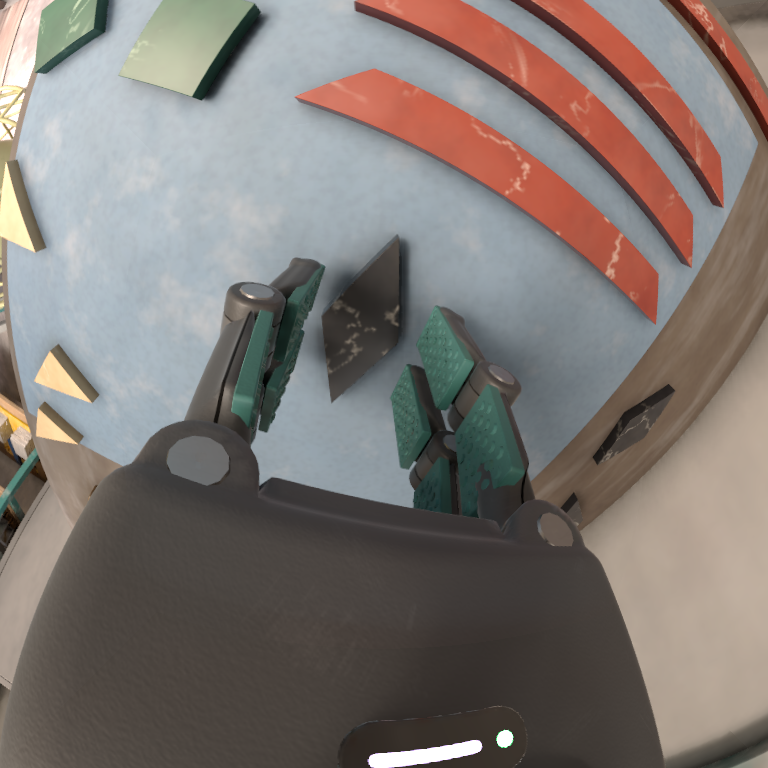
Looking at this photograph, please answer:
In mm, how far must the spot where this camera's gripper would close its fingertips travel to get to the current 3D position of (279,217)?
71

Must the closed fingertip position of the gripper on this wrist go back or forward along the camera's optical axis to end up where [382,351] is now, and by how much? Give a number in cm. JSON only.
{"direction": "forward", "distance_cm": 2.8}

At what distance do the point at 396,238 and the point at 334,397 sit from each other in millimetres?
84

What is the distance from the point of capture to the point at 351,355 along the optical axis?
157 mm

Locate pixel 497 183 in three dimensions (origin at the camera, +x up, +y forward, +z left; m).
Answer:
(0.081, 0.114, -0.046)

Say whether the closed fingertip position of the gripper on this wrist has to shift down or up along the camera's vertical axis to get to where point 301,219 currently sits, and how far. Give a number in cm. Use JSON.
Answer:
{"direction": "up", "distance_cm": 6.0}

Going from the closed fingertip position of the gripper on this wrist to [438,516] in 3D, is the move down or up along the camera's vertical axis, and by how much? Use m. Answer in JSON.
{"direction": "down", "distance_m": 0.031}

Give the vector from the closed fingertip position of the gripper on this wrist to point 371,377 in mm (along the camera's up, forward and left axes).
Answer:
(-7, 48, -3)

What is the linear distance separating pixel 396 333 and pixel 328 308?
0.107ft

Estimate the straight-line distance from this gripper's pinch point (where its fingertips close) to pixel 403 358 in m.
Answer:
0.046

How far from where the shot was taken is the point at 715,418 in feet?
0.690

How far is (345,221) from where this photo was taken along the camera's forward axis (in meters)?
0.132

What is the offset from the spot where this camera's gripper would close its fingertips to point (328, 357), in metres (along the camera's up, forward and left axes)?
(0.002, 0.029, 0.017)

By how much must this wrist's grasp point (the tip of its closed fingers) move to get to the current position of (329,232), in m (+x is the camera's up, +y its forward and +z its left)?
(0.055, 0.006, 0.014)

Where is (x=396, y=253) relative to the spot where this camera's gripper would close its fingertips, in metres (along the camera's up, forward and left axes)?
(0.043, 0.003, -0.014)

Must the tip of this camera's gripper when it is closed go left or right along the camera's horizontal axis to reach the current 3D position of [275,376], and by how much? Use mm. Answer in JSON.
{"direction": "left", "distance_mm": 26}

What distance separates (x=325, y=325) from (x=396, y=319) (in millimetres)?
32

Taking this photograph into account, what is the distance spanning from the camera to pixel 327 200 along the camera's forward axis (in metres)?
0.126

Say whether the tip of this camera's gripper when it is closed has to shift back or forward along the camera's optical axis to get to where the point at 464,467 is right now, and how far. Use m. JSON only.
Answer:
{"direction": "back", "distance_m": 0.046}

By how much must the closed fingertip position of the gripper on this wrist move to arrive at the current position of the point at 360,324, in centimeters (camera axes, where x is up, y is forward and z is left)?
(1.6, 2.0, 0.1)
